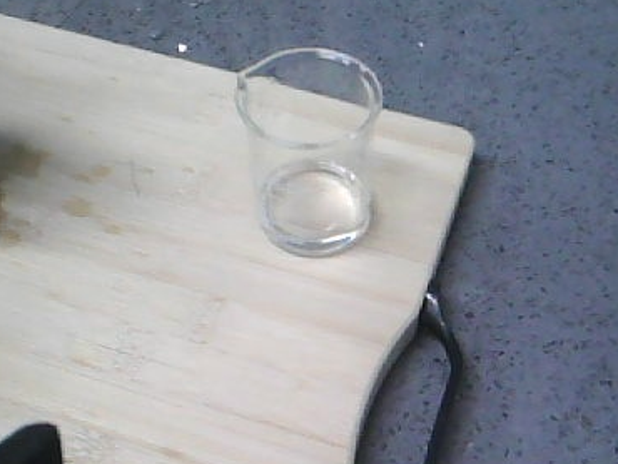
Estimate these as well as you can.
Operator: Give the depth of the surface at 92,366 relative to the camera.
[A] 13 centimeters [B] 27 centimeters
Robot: [B] 27 centimeters
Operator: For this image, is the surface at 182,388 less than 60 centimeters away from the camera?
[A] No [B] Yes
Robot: [B] Yes
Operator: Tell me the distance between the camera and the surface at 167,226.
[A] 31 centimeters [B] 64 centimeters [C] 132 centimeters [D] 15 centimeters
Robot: [A] 31 centimeters
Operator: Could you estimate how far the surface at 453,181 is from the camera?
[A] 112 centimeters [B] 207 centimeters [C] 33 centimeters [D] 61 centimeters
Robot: [C] 33 centimeters
